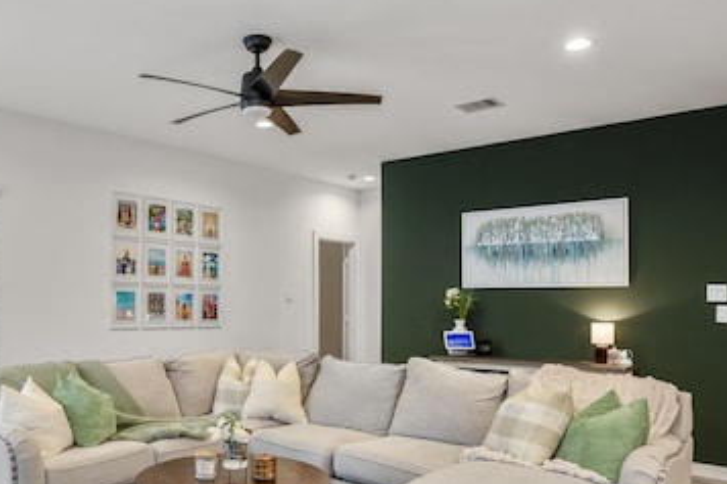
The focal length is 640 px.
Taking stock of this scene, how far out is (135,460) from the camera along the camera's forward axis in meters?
3.19

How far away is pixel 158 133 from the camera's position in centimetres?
544

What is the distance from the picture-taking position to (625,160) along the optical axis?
18.3ft

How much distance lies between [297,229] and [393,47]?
380 centimetres

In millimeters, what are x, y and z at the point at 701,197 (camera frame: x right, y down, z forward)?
(2438, -298, 5261)

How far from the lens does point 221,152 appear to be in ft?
20.4

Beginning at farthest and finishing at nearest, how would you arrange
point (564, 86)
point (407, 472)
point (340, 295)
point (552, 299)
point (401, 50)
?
point (340, 295)
point (552, 299)
point (564, 86)
point (401, 50)
point (407, 472)

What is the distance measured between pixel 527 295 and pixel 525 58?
2.46m

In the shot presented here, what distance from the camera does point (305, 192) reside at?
7.54 m

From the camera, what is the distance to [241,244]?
6603mm

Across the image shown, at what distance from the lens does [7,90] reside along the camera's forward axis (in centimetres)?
418

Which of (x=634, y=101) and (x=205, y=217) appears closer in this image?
(x=634, y=101)

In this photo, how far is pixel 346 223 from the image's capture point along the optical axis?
825cm

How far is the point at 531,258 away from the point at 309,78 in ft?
8.94

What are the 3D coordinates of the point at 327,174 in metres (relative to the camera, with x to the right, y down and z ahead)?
(-0.44, -0.75, 7.46)

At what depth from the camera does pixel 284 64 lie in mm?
3222

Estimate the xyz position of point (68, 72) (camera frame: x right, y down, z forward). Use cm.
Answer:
(-185, -106, 391)

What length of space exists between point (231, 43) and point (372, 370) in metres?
2.15

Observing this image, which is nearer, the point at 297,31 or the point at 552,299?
the point at 297,31

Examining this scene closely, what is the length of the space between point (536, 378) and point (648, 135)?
8.98 ft

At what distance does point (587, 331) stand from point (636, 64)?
2.27m

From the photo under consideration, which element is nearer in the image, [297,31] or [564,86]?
[297,31]

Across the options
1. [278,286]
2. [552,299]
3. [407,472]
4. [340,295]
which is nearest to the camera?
[407,472]
